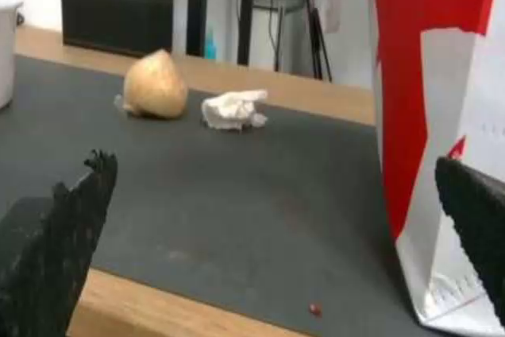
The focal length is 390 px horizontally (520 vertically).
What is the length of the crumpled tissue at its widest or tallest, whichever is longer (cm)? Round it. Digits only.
7
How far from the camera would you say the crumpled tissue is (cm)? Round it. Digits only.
48
